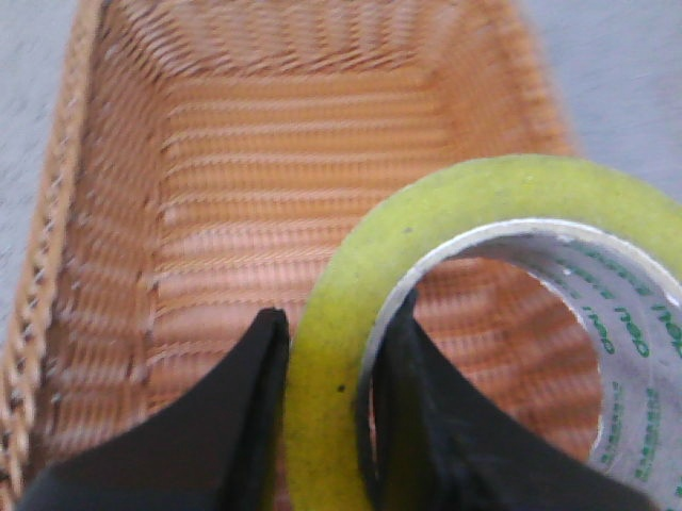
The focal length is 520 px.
Q1. Which is closer: the tape at (352, 277), point (627, 52)?
A1. the tape at (352, 277)

Q2. Need to know the nearer one: point (508, 376) or point (289, 101).
A2. point (508, 376)

Q3. Measure the tape at (352, 277) to point (246, 348), straight line.
A3. 3 centimeters

Q4. From this vantage point, how far off is point (246, 348)?
A4. 10 centimeters

Q5. Which of point (239, 203) and point (419, 349) is the camera farther from?
A5. point (239, 203)

